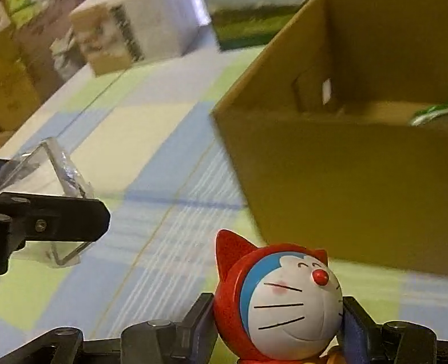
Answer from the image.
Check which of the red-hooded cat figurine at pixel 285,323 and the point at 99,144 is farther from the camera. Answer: point at 99,144
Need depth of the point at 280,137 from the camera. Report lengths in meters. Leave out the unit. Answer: 0.243
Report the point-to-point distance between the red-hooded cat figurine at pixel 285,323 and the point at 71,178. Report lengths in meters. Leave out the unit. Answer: 0.136
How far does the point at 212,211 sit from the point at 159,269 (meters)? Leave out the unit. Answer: 0.072
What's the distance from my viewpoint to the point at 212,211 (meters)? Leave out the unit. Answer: 0.388
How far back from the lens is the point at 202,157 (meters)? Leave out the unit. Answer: 0.457
